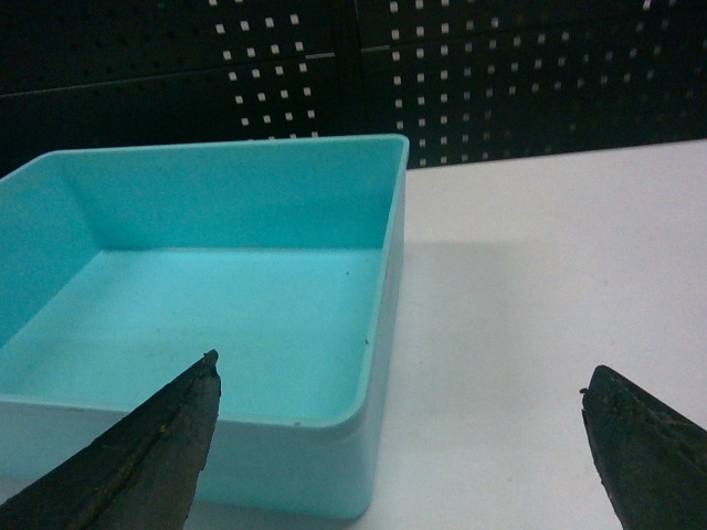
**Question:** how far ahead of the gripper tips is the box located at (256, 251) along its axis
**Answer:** Approx. 29.4 cm

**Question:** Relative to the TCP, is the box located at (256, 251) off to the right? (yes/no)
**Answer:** No

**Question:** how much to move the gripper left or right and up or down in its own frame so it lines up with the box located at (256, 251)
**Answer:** Left: 11.2 cm; down: 12.0 cm

